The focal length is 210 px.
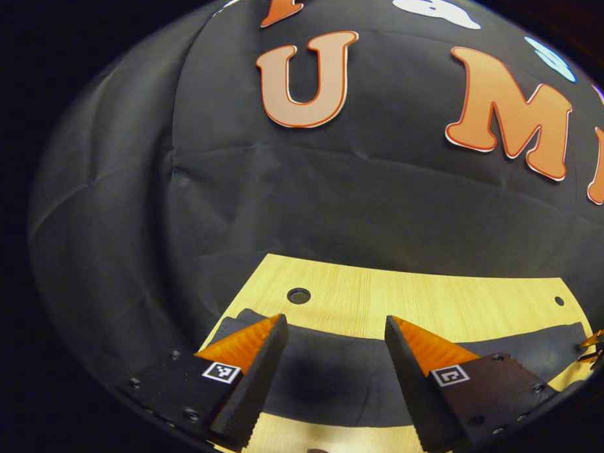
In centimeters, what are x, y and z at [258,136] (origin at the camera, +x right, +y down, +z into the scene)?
(-11.6, -24.8, 46.8)

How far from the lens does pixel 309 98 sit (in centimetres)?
37.7

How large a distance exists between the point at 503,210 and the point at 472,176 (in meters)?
0.124

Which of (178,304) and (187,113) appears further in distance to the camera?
(178,304)

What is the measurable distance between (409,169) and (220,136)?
48.3 centimetres

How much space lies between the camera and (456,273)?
16.98 inches

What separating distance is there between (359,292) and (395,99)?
0.481 metres

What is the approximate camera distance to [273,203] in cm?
54.5

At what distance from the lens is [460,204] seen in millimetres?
357

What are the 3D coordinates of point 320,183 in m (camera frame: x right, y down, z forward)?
(0.040, -0.113, 0.470)

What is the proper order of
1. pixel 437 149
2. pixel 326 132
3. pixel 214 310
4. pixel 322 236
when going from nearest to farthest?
pixel 437 149, pixel 326 132, pixel 322 236, pixel 214 310

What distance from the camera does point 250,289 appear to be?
1.513ft

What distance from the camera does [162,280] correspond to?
0.579 m

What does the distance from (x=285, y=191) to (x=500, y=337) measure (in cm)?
66.1

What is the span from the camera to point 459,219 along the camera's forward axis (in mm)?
371

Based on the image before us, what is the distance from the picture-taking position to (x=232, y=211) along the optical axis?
60.9cm

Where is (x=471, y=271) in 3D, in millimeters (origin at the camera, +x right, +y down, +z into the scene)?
(441, 135, 407)

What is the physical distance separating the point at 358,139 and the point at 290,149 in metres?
0.156

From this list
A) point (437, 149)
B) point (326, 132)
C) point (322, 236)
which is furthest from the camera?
point (322, 236)

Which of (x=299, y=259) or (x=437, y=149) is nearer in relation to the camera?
(x=437, y=149)

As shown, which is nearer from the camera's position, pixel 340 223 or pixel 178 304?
pixel 340 223

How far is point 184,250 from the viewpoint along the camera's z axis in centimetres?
65.0

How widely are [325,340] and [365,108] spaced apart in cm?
50.3
